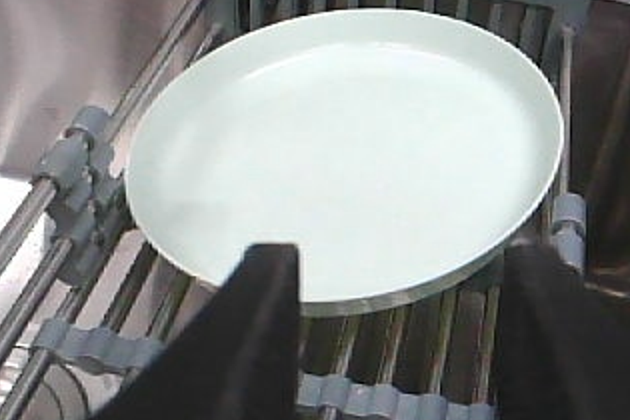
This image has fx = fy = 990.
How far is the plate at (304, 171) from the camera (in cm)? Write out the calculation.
Actual span ≈ 17.8 cm
Edge pixels: (134, 214), (559, 108)
Apparent span = sqrt((559 - 134)^2 + (214 - 108)^2) = 438 px
Depth = focal length * actual span / apparent span = 990 * 17.8 / 438 = 40.2 cm
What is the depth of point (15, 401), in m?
0.321
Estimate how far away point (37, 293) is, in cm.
33.4
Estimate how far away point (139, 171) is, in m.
0.402
